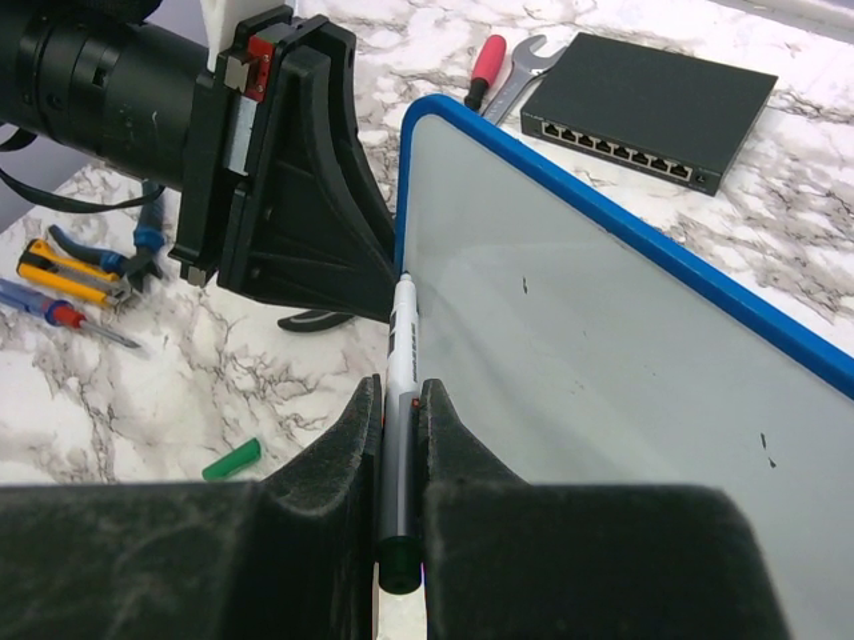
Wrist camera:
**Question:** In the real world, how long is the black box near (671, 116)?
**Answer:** Around 0.155 meters.

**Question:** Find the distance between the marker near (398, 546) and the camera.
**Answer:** Around 0.089 meters.

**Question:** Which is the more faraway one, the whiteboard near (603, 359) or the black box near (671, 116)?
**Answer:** The black box.

